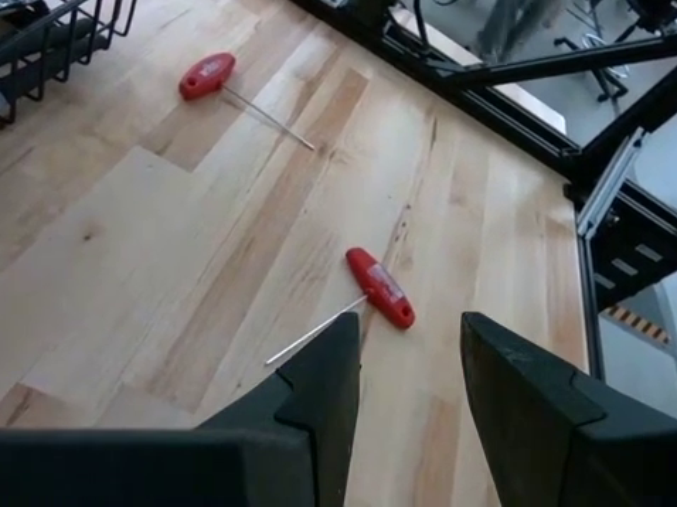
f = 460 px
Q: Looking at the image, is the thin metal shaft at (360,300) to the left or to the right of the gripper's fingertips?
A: left
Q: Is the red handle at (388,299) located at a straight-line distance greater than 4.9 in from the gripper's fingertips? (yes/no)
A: Yes
